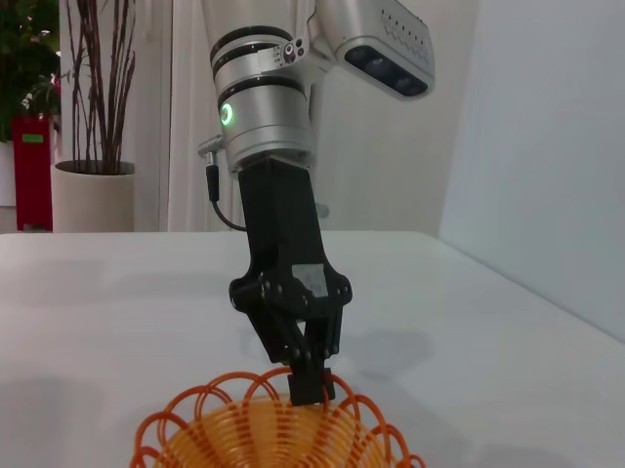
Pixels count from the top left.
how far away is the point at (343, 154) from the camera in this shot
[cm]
149.9 cm
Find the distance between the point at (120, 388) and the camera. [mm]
412 mm
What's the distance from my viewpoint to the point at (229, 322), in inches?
20.9 in
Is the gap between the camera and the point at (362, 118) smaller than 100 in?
yes
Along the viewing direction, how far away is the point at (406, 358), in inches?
19.4 in
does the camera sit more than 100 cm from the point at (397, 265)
no
